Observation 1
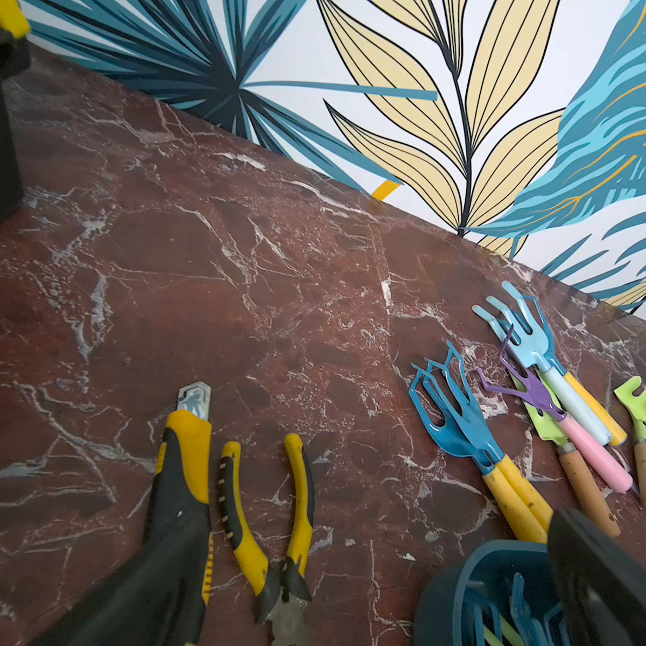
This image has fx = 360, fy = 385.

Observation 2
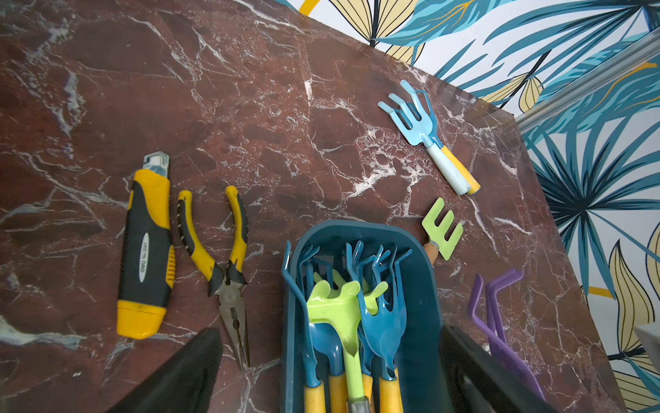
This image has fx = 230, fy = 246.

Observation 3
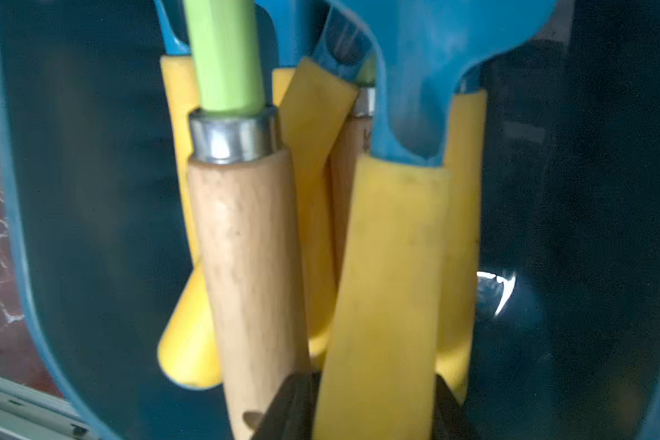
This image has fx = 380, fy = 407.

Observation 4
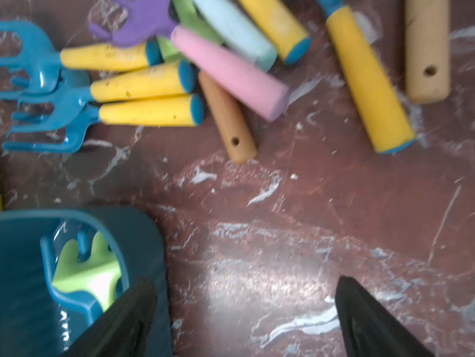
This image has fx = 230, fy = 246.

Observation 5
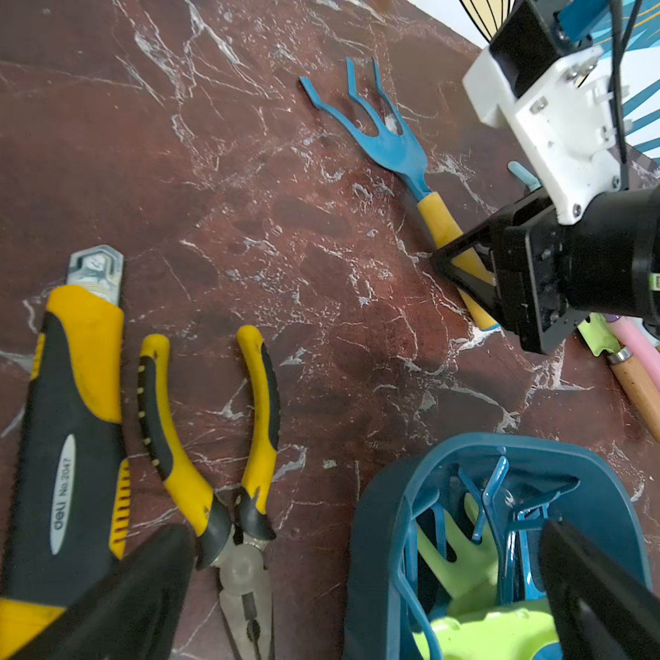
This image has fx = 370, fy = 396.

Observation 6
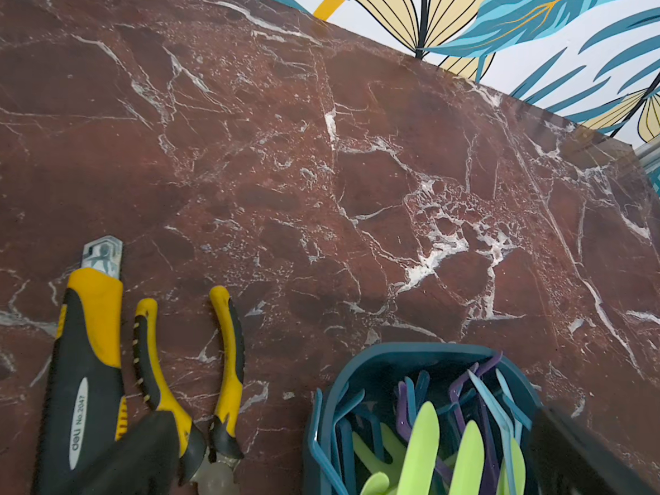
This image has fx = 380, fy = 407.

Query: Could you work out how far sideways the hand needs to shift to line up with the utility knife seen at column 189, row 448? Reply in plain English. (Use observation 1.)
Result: I'd say 12 cm to the left.
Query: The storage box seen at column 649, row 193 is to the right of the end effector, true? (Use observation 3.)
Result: Yes.
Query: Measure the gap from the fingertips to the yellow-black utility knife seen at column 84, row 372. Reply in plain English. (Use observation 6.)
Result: Approximately 17 cm.
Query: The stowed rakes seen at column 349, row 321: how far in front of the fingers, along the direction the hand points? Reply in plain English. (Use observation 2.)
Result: 8 cm.
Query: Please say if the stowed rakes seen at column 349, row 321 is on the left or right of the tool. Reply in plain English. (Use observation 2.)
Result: Hmm, right.
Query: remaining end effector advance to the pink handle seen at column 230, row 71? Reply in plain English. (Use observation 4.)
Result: 11 cm more.
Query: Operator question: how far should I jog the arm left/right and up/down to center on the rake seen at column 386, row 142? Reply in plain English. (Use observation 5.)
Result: Translate 2 cm to the right and 8 cm up.
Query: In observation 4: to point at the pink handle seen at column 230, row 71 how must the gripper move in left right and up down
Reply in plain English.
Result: Shift it 1 cm to the left and 7 cm up.
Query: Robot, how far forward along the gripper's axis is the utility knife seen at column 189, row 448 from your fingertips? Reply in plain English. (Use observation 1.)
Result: 11 cm ahead.
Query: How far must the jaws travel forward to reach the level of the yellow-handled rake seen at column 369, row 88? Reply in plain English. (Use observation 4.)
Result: 10 cm forward.
